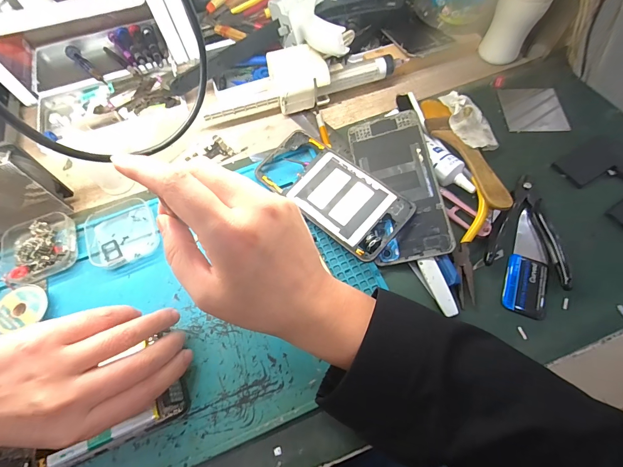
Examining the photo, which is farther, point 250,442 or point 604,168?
point 604,168

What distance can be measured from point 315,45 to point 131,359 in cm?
34.5

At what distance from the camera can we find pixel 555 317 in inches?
10.79

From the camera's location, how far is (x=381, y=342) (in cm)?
20.4

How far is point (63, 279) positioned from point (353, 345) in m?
0.29

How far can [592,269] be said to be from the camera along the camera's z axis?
0.952 feet

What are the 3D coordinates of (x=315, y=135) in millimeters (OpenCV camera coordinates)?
(5, -117, 378)

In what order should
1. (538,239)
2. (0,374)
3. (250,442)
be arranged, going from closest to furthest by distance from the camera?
(0,374), (250,442), (538,239)

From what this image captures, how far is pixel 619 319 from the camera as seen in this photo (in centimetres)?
27.0

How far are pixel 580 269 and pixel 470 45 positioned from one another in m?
0.32

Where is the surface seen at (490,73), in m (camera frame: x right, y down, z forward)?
(0.229, -0.205, 0.405)

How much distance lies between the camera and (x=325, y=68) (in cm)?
35.9

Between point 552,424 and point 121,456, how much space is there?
29.8 cm

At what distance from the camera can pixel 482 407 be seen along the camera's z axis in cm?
19.4

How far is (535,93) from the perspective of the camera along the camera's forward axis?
386mm

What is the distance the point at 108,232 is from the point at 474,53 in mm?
501

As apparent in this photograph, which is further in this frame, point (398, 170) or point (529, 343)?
point (398, 170)

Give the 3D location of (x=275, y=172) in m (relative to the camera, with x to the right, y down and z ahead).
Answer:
(-0.040, -0.069, 0.355)

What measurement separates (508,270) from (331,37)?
0.951 ft

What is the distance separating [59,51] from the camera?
1.533ft

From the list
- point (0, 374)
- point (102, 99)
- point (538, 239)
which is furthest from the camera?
point (102, 99)

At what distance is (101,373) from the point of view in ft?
0.67
